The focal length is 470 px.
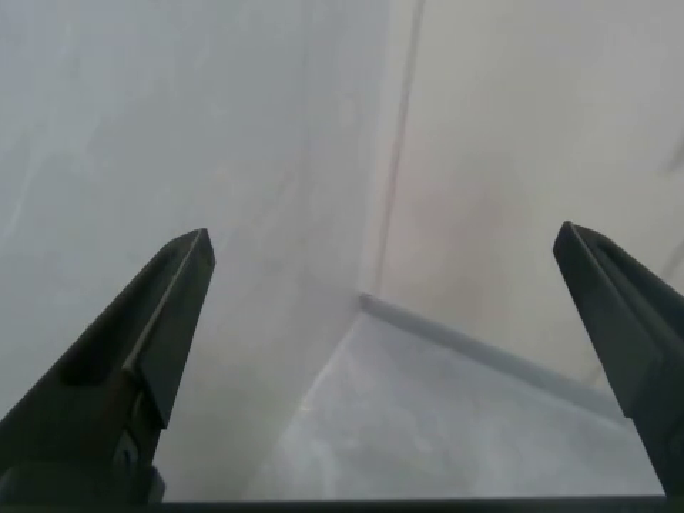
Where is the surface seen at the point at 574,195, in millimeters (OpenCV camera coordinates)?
(285, -74, 558)

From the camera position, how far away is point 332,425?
0.768 metres

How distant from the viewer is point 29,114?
0.746 feet

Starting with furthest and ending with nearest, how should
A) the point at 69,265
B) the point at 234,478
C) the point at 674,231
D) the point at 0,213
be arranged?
the point at 234,478
the point at 674,231
the point at 69,265
the point at 0,213

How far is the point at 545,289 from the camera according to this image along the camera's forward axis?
0.655m

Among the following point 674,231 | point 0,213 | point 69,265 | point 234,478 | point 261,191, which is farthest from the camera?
point 234,478

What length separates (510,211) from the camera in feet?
2.001

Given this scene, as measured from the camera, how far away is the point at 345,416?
77.9 cm

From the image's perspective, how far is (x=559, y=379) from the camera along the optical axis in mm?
736

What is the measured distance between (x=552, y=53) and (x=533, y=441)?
1.952ft

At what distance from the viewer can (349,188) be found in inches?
24.76

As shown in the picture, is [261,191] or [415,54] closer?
[261,191]

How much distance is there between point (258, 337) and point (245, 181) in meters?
0.217

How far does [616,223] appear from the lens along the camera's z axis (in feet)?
1.806

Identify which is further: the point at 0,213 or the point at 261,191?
the point at 261,191

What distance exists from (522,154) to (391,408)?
469mm

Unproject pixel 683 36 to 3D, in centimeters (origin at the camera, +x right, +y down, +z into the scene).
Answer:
(31.9, -20.6, 42.2)

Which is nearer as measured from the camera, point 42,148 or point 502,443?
point 42,148

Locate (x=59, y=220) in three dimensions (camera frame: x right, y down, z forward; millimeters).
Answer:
(-158, -20, 258)

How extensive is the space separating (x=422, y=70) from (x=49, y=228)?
1.497 ft

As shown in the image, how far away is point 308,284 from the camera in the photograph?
63.0cm

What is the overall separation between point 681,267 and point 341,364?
54.1cm

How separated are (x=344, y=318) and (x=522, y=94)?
46.7cm
